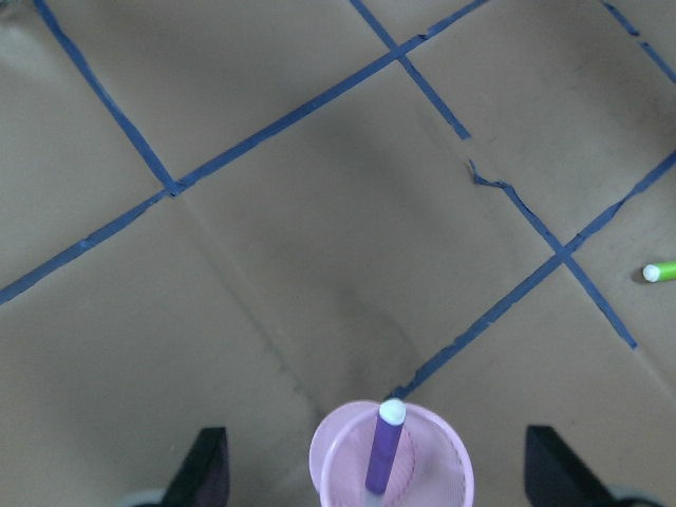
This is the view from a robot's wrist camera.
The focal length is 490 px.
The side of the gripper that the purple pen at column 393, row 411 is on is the right.
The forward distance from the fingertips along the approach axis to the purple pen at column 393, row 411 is 10.6 cm.
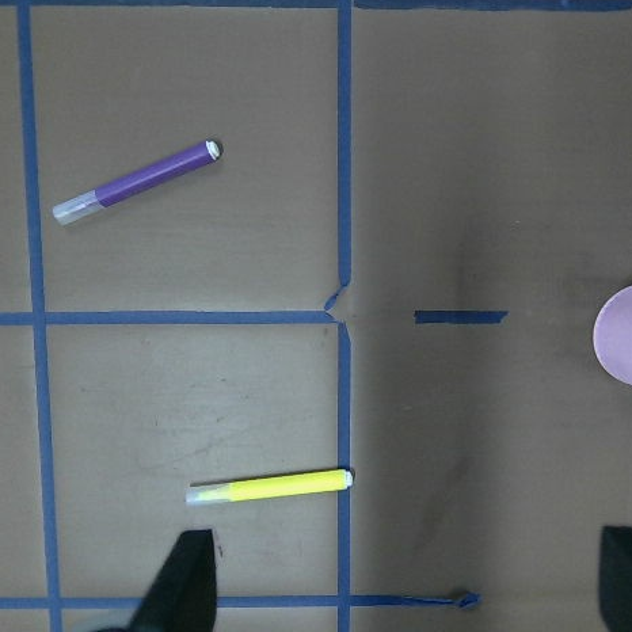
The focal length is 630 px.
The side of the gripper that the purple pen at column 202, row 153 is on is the left.
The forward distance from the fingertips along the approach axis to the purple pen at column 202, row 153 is 32.6 cm.
